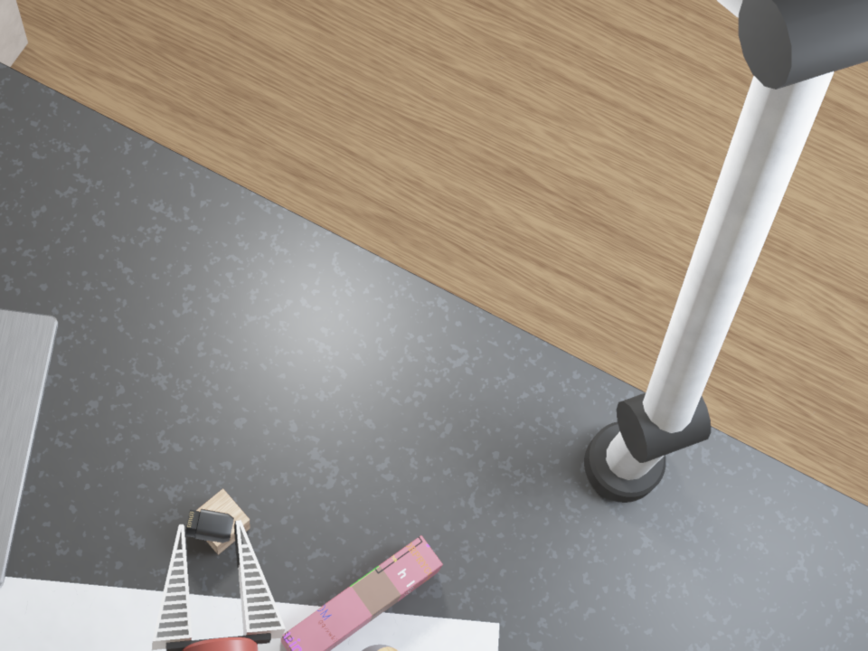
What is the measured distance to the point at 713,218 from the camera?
3.675 ft

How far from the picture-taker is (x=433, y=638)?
1504mm

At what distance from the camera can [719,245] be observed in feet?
3.72

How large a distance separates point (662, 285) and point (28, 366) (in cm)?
138.6

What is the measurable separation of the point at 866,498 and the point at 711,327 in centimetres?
142.6

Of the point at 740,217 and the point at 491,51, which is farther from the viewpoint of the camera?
the point at 491,51

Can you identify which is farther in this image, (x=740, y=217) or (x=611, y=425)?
(x=611, y=425)

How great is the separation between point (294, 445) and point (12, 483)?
0.993ft

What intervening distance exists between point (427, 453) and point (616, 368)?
1.03 meters

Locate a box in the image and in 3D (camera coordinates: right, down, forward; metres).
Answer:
(364, 599), at (-0.072, 0.286, 1.465)

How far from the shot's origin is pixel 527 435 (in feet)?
5.24

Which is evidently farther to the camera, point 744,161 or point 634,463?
point 634,463

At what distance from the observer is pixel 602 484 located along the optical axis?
1.55m

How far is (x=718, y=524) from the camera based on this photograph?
158.6 centimetres

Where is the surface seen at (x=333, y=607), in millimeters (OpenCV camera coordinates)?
(-104, 292, 1459)

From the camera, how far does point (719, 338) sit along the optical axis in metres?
1.25

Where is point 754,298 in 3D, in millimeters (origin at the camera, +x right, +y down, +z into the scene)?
(599, -50, 2629)

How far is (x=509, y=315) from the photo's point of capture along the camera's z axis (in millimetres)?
2560
